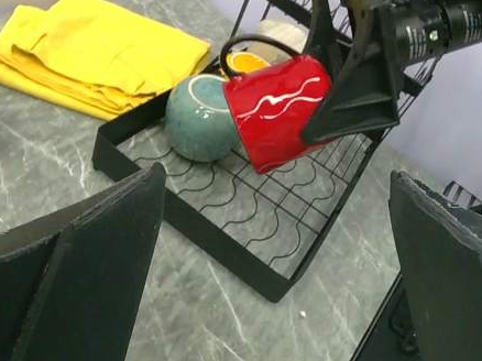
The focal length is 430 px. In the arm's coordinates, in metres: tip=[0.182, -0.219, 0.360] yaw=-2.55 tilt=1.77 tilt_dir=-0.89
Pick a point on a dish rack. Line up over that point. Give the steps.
Dish rack: pixel (264, 226)
Spot straight below the gripper: below the picture
Gap right in the picture ≈ 0.100 m
Gap up in the picture ≈ 0.252 m
Picture right, in the arm's axes = (cos(yaw), sin(yaw)) = (cos(-2.55), sin(-2.55)) = (-0.830, -0.558)
Picture up, in the arm's axes = (-sin(yaw), cos(yaw)) = (0.558, -0.830)
Move = gap right × picture right + gap up × picture up = 0.100 × (-0.830, -0.558) + 0.252 × (0.558, -0.830) = (0.058, -0.265) m
Target = tip + move = (0.182, -0.219) + (0.058, -0.265) = (0.240, -0.484) m
Length of the move = √(0.058² + (-0.265)²) = 0.271 m
Lined up before moving (within 0.02 m)? 0.271 ≥ 0.02, so no
